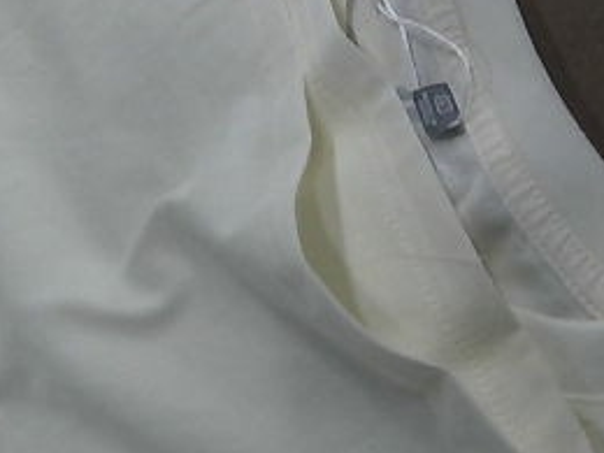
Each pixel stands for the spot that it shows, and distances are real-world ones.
1. How much is the distance from pixel <528, 191> to pixel <180, 82>?
Approximately 133mm
2. Does the camera see pixel <563, 61> from a shorter distance than pixel <214, 49>?
Yes
3. From where this photo was taken, how far away is pixel <180, 82>?
Approximately 364mm
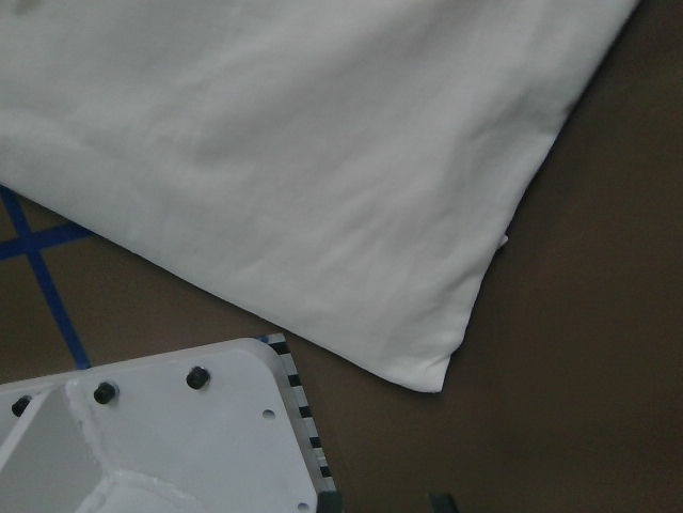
4. How much is the distance from pixel <105, 493> to pixel <298, 381>?
Approximately 122mm
5. Does the camera see pixel <594, 90> from a shorter distance than pixel <49, 483>?
Yes
6. From where this photo was taken, how far away is pixel <647, 123>?
Approximately 199mm
